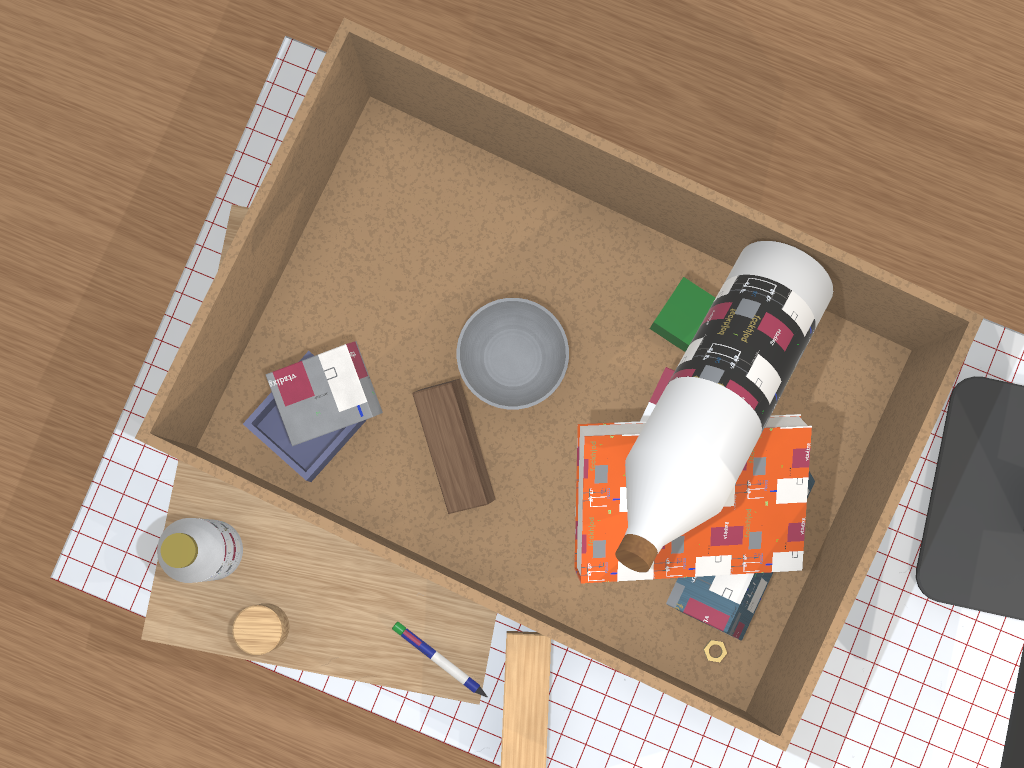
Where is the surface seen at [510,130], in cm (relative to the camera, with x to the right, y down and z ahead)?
(-0.1, -22.8, 158.0)

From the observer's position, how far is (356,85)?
1.633 meters

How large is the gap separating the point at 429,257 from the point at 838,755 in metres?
0.615

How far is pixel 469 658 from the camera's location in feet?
5.482

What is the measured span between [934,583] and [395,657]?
1.696ft

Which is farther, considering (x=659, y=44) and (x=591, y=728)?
(x=659, y=44)

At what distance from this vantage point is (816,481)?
1.683m

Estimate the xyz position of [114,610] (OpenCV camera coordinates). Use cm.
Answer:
(-51.6, 29.4, 228.0)

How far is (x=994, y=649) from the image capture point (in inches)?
65.79

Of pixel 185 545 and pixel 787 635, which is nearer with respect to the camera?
pixel 185 545

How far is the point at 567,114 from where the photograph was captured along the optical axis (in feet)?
7.674

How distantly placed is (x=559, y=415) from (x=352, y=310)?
0.224 meters

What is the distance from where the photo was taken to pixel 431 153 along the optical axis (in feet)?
5.620

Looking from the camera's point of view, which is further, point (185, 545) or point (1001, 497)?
point (1001, 497)

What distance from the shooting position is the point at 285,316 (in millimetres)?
1699

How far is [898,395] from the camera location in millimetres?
1649

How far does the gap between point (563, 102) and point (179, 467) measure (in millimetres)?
885

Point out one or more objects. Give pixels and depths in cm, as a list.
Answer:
- bottle (199, 550): 152.9 cm
